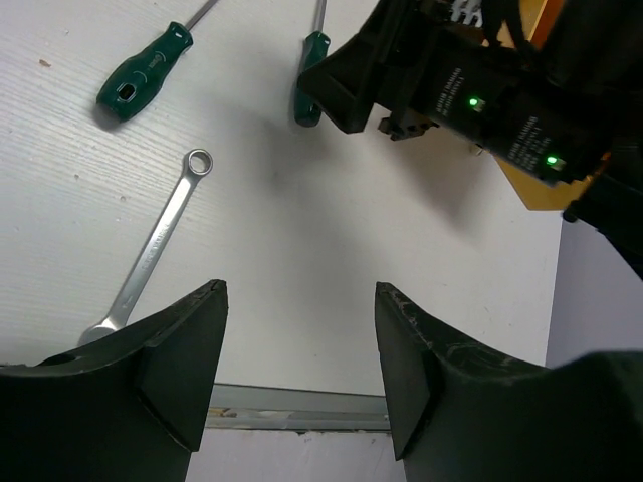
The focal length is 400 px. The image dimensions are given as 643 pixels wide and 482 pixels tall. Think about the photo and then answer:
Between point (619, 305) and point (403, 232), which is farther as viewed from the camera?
point (619, 305)

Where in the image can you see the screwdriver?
[307, 108]

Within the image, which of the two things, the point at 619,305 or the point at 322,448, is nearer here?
the point at 322,448

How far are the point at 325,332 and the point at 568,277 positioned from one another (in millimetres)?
625

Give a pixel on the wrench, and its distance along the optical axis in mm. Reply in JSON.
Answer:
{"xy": [156, 250], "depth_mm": 319}

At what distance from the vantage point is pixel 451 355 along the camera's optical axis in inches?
3.07

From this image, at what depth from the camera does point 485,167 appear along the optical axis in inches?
23.97

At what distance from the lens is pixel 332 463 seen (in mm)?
422

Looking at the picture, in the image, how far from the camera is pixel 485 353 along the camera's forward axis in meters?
0.080

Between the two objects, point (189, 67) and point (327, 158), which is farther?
point (327, 158)

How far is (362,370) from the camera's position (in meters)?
0.455

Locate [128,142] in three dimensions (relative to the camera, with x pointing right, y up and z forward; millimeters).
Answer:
(-146, 81, 308)

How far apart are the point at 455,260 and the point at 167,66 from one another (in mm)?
439

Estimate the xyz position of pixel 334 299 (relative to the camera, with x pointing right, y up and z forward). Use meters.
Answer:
(0.022, -0.060, 0.431)

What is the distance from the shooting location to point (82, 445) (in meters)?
0.062

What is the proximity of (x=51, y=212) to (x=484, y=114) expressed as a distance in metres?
0.301

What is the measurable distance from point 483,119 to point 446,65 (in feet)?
0.139

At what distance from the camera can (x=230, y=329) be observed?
0.359 meters

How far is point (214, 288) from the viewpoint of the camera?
0.445 ft
